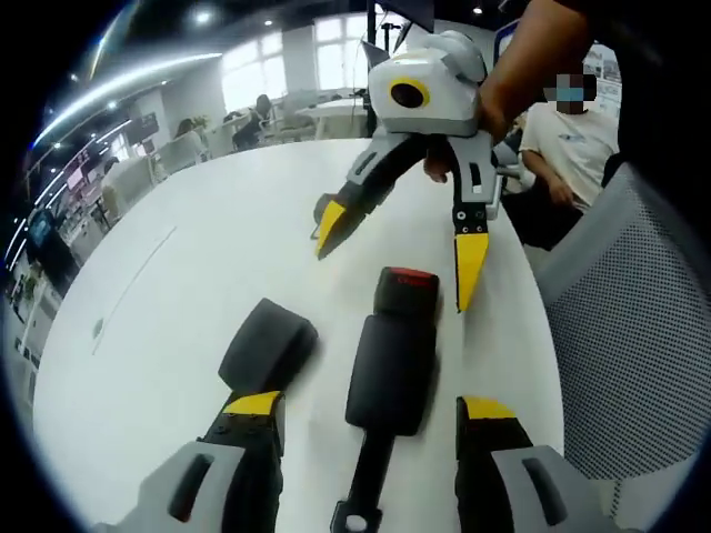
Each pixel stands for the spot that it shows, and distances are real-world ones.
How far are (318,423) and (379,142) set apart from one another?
224 mm

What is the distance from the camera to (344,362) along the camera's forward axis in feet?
0.562

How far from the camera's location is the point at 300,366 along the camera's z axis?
169 millimetres

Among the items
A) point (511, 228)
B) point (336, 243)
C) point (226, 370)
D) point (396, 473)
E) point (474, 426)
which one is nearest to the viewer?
point (474, 426)

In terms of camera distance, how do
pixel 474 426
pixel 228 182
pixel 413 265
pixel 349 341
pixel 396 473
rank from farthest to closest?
pixel 228 182
pixel 413 265
pixel 349 341
pixel 396 473
pixel 474 426

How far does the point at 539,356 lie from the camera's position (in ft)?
0.520

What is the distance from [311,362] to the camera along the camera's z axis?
6.77 inches

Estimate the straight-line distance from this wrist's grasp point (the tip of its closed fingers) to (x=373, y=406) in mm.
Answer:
16

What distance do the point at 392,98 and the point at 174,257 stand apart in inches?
14.05

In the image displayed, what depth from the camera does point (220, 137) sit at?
2.863 metres

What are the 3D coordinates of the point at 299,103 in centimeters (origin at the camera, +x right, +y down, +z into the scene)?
(-105.3, -287.2, 279.3)

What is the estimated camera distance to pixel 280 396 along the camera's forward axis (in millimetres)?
104

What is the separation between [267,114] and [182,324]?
415.7 cm

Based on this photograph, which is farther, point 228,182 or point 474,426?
point 228,182

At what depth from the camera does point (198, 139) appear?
1.946 metres

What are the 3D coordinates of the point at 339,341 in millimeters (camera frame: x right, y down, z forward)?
(-21, 45, 184)

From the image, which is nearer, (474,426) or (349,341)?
(474,426)

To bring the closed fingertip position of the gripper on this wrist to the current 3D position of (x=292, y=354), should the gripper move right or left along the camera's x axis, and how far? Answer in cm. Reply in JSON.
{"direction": "left", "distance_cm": 5.4}

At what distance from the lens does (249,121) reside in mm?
2860

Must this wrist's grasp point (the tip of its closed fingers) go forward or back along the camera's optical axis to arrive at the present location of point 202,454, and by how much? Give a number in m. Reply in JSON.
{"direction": "back", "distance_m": 0.071}

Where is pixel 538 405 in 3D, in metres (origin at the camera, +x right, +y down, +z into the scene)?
(0.136, 0.096, 0.131)

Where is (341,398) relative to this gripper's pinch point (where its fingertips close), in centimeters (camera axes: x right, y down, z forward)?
(-2.1, 2.2, 3.8)

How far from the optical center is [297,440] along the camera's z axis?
0.132 meters

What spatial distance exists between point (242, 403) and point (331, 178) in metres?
0.397

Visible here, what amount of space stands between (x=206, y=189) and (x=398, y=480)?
64.3 centimetres

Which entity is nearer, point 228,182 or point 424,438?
point 424,438

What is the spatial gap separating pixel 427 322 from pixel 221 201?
1.438 ft
